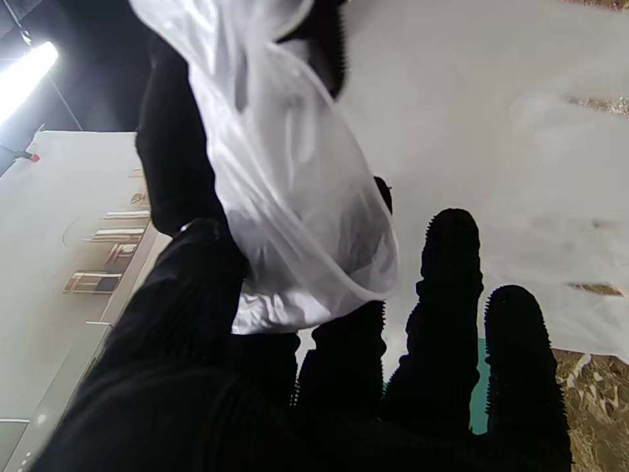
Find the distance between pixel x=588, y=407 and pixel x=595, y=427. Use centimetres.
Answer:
1.2 centimetres
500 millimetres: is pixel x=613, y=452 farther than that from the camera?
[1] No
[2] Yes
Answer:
[1] No
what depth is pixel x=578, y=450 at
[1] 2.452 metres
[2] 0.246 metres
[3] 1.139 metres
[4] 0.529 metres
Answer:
[2] 0.246 metres
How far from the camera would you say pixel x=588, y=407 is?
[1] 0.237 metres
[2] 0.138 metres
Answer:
[1] 0.237 metres
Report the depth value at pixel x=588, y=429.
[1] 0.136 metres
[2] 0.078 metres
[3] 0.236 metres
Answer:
[3] 0.236 metres
